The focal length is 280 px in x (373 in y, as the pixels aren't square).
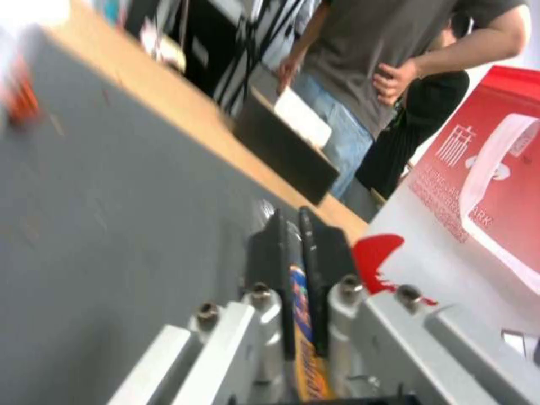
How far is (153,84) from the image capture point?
17.60 inches

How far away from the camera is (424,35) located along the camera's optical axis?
83.6cm

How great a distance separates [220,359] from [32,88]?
291 millimetres

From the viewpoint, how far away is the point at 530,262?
0.24 meters

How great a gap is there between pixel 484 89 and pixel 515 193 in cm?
12.5

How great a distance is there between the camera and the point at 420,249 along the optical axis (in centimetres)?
33.2

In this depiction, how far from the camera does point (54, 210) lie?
0.18 meters

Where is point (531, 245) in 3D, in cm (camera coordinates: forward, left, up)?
(24.5, -23.8, -2.7)

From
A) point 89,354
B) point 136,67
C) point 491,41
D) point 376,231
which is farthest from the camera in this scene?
point 491,41

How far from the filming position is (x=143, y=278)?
193 mm

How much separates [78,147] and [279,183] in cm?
36.2

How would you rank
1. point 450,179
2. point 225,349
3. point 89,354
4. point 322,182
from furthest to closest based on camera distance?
point 322,182 > point 450,179 > point 89,354 > point 225,349

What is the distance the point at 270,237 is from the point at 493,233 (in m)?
0.26

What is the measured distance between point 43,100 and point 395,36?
35.21 inches

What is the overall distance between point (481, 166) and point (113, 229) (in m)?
0.34

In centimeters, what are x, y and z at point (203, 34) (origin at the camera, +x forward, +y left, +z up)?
(225.6, 52.8, 105.8)

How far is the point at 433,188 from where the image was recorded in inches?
13.49

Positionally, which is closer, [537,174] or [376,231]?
[537,174]

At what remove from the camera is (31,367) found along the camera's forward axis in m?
0.12

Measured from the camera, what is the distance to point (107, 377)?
0.459ft

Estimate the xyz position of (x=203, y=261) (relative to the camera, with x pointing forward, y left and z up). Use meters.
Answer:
(0.246, 0.057, -0.038)

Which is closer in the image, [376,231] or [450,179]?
[450,179]

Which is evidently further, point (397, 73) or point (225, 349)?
point (397, 73)
